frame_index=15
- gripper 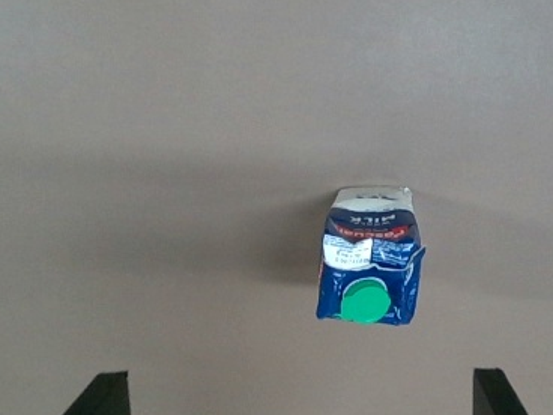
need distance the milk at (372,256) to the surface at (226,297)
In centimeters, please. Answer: 27.1 cm
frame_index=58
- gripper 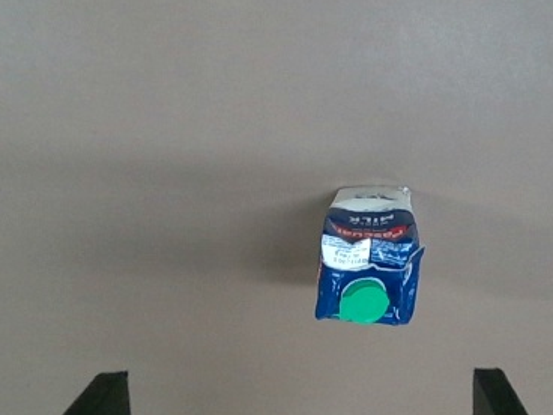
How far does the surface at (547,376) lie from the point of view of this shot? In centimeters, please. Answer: 60.0 cm
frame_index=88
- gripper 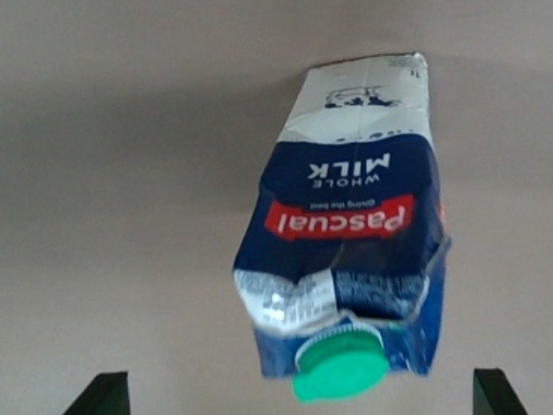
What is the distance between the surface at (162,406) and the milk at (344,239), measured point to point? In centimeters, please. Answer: 41.2 cm
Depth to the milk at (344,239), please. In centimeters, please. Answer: 20.6 cm
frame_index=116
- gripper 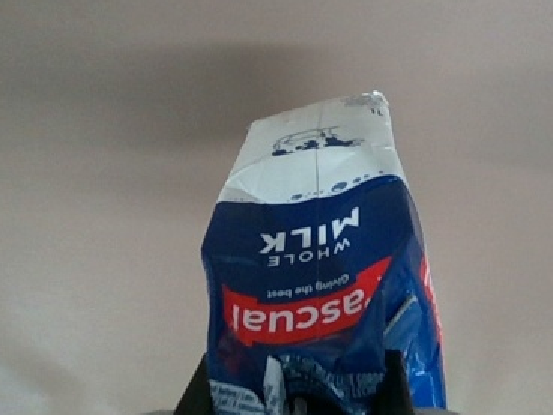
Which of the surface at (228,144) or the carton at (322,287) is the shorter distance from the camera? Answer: The carton at (322,287)
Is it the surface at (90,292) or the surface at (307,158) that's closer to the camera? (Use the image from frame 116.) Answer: The surface at (307,158)
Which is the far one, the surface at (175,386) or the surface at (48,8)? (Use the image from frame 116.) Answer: The surface at (175,386)
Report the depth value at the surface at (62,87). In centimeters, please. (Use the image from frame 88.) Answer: 39.6 cm
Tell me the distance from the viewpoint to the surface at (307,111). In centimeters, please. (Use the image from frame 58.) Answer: 58.4 cm
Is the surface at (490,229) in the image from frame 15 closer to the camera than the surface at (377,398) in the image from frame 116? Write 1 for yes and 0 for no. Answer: 0
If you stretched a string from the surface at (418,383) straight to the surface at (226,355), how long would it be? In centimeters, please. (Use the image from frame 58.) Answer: 20.9 cm
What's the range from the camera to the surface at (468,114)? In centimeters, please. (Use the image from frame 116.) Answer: 48.2 cm
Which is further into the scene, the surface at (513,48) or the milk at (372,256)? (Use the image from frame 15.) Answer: The surface at (513,48)
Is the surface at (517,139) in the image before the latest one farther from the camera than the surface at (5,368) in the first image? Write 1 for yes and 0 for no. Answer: 0
